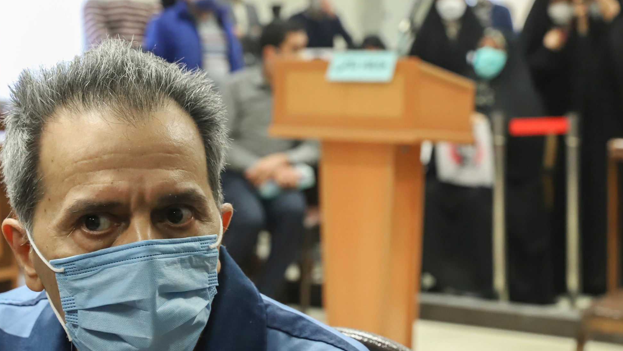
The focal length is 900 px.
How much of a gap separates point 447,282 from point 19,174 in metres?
4.53

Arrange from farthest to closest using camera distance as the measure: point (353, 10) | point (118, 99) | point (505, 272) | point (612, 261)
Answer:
point (353, 10) > point (505, 272) > point (612, 261) > point (118, 99)

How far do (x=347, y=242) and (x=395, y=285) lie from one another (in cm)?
25

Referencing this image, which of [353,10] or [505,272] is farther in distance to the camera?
[353,10]

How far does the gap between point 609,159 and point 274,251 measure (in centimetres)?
198

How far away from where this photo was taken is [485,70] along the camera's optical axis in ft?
17.3

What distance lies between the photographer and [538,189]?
5303 mm

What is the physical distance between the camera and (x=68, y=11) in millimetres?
8564

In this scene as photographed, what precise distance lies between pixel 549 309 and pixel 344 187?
208 cm

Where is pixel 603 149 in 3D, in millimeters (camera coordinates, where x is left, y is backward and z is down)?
(-1748, -5418, -154)

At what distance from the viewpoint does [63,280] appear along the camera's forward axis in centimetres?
112

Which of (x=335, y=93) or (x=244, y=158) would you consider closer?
(x=335, y=93)

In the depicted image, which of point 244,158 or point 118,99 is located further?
point 244,158

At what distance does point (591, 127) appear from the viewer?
5.41 m

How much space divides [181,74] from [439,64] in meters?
4.27

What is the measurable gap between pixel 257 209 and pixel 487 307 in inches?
55.2

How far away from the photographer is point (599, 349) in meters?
4.52

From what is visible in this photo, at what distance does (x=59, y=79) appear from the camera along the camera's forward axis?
112 cm

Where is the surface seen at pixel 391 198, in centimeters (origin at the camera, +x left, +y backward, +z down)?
(-28, -310, 8)

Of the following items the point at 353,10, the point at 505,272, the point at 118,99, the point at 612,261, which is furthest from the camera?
the point at 353,10

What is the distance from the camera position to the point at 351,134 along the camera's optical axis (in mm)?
3078

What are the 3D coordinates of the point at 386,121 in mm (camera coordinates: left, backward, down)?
(-254, -3033, -181)

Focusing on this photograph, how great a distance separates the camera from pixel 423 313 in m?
5.00
